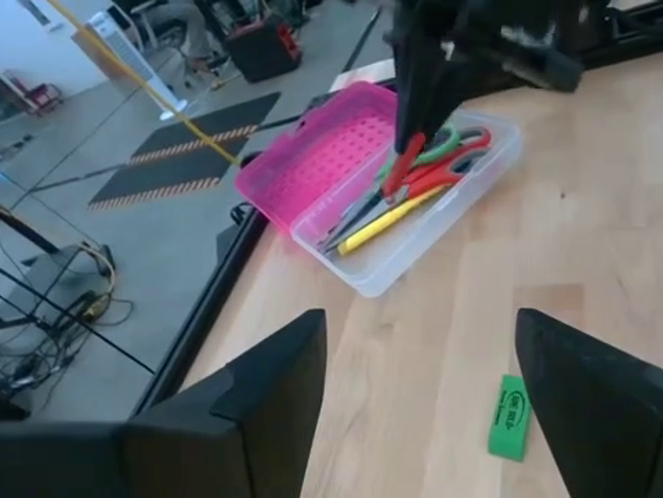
Suppose the image is a map with north at the bottom. Is the yellow pen located at (384, 222) north of the green eraser located at (507, 440)?

no

Would it be a mistake to describe the yellow pen located at (384, 222) as being to the left of the green eraser located at (507, 440) in this photo?

no

Pushing the yellow pen located at (384, 222) in a straight line until it touches the green eraser located at (507, 440): which way does the yellow pen located at (384, 222) travel in the camera's view, right or left?

right

Imagine walking toward the camera from a point far beyond both objects along its line of sight. Which would you reach first, the green eraser located at (507, 440) or the yellow pen located at (384, 222)?

the yellow pen

